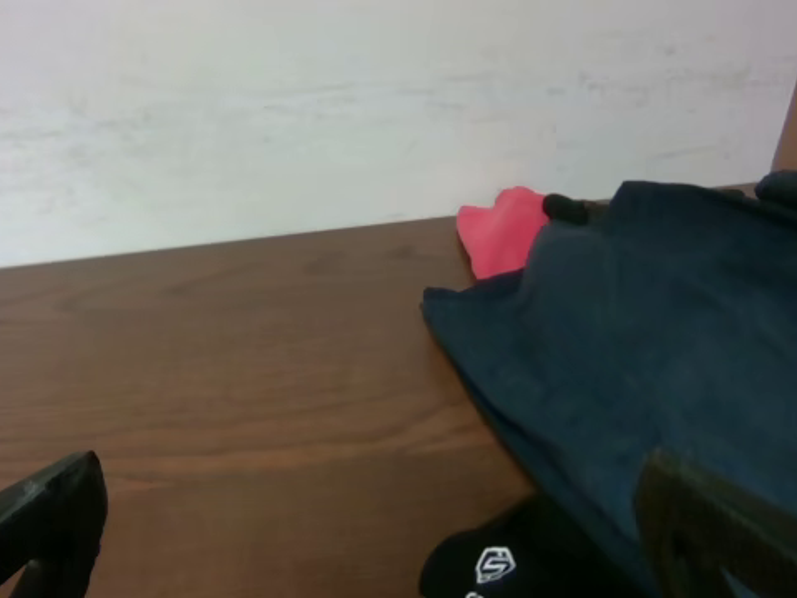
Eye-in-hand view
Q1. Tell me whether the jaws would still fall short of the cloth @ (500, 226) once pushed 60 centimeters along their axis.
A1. No

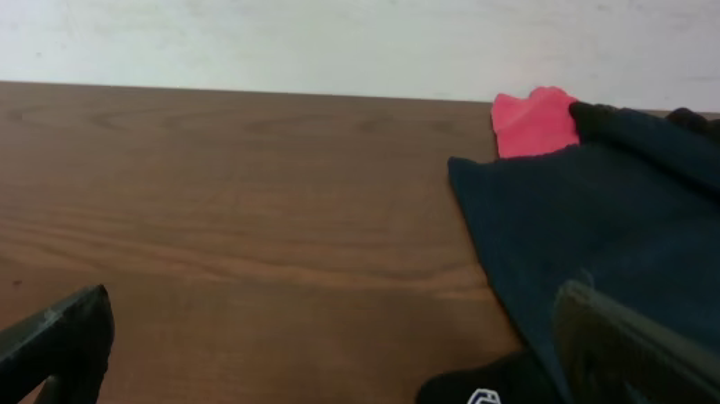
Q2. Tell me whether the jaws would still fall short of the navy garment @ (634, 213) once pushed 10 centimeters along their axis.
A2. Yes

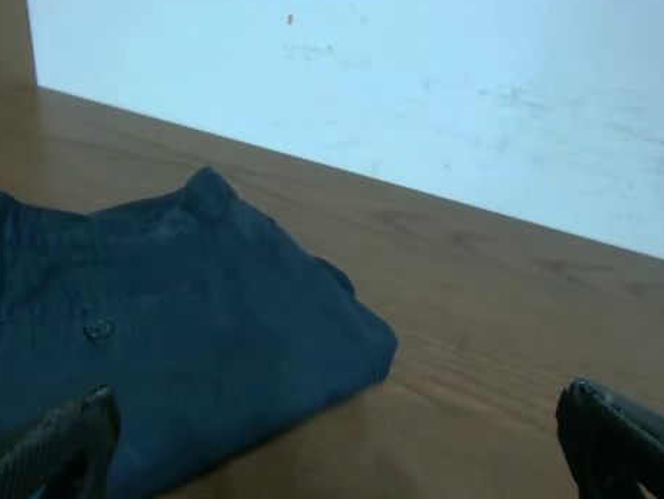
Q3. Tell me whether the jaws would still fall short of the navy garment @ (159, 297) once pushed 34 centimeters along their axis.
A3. No

